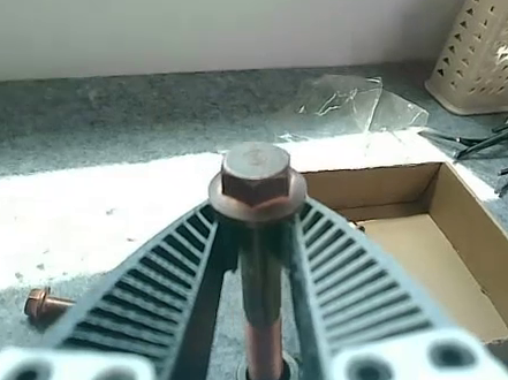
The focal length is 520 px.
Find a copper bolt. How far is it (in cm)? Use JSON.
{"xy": [44, 308], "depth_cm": 30.3}
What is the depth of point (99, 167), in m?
0.419
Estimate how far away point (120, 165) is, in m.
0.426
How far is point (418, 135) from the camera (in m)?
0.574
